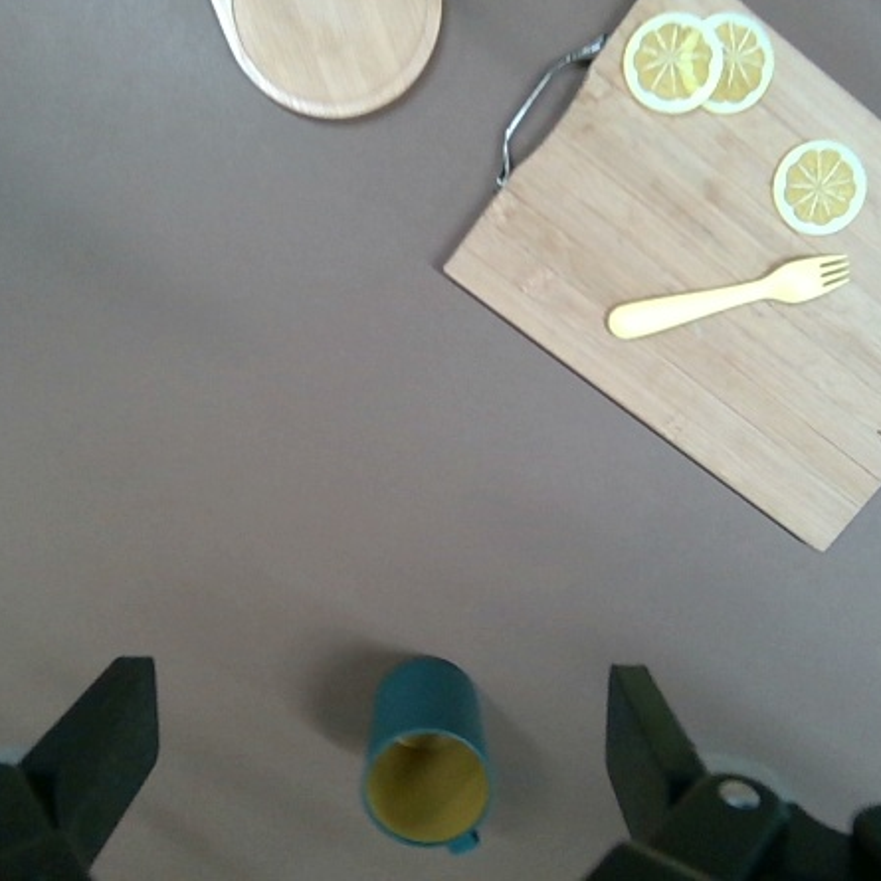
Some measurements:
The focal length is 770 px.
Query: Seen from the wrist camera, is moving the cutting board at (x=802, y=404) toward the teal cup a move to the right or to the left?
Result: left
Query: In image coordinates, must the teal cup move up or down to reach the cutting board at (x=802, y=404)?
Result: up
